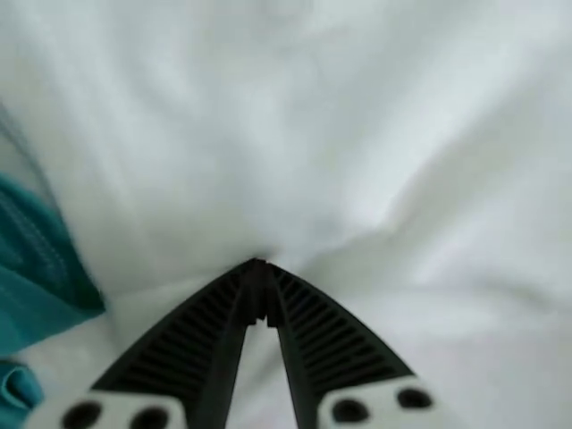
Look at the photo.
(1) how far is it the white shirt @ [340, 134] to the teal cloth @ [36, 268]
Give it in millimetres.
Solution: 98 millimetres
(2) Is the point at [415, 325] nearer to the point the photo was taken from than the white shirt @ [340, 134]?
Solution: No.
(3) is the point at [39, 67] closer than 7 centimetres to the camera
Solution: No.
